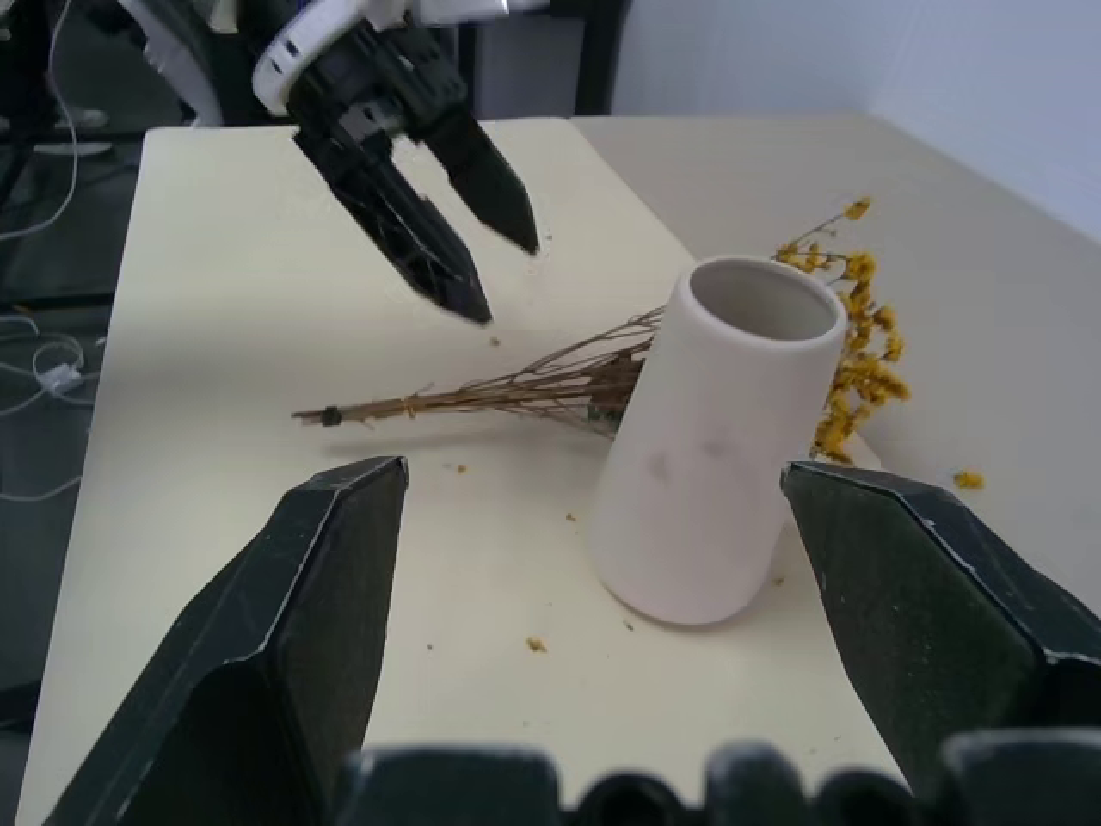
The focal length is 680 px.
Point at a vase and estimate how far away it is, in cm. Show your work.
Position in the image: (690, 508)
Opposite edges: (653, 617), (771, 263)
Apparent size = √((771 - 653)² + (617 - 263)²) = 373 px
Actual size ≈ 14.5 cm
Distance from the camera = focal length · actual size / apparent size = 680 · 14.5 / 373 = 26.4 cm
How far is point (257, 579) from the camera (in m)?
0.064
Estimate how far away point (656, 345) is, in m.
0.235
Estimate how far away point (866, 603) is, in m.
0.082
